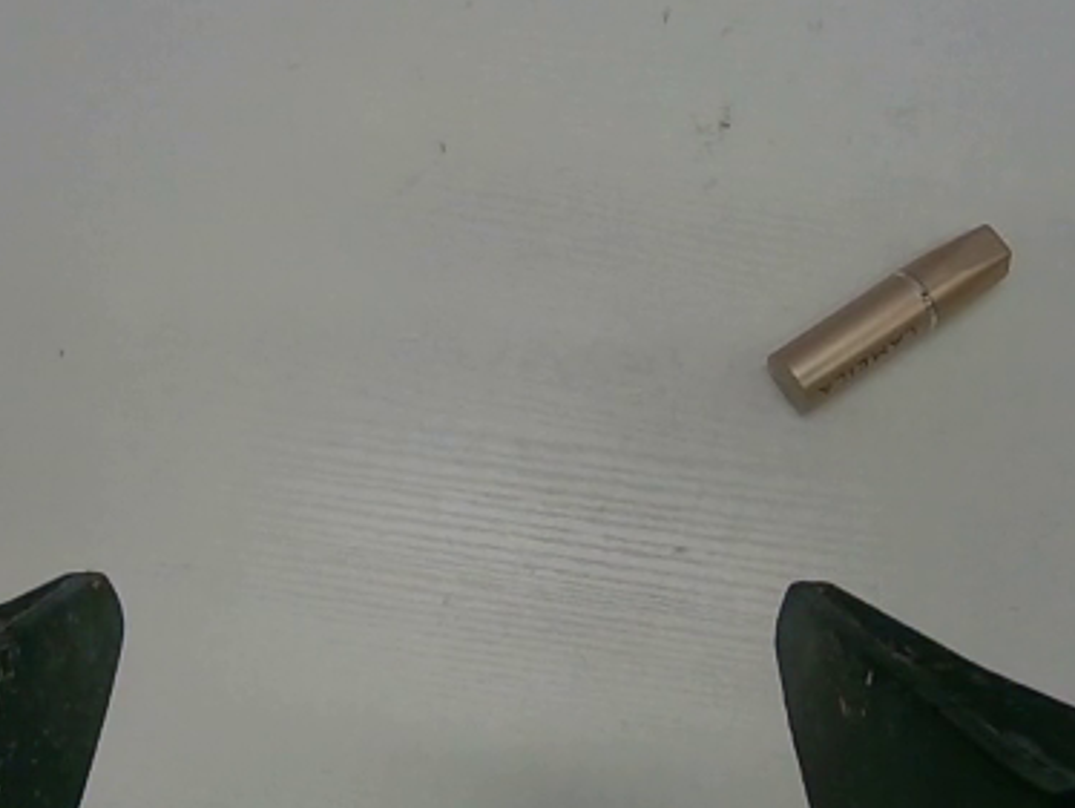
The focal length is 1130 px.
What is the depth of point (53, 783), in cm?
12.9
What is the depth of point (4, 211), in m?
0.39
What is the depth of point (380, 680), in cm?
35.2
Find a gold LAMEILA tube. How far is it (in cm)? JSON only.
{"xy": [970, 265], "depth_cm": 34.3}
